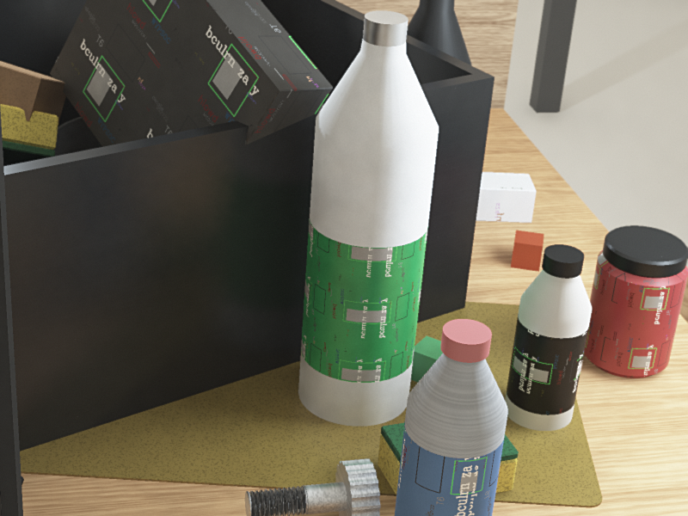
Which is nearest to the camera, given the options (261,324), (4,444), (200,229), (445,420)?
(4,444)

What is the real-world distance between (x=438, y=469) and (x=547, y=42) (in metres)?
2.539

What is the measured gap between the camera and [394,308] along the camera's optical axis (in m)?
0.970

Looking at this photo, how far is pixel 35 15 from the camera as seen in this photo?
4.079ft

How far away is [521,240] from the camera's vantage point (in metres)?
1.257

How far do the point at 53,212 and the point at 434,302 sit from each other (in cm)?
39.3

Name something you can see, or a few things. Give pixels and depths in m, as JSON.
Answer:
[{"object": "jar", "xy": [636, 301], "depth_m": 1.064}, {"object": "bolt", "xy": [324, 498], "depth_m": 0.887}]

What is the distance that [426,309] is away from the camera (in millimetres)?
1156

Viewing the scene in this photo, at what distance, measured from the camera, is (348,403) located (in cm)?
100.3

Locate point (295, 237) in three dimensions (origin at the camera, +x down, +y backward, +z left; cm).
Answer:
(-1.6, -102.8, 3.8)

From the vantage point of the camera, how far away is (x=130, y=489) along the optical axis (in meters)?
0.928

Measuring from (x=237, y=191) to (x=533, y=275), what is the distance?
1.271 ft

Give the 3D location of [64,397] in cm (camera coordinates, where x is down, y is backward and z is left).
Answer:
(10.2, -95.9, 20.3)

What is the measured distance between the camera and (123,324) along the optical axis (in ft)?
3.159

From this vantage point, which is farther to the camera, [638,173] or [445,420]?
[638,173]

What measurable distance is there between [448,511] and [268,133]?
311 mm

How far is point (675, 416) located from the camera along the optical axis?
105.8 centimetres

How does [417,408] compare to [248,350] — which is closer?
[417,408]
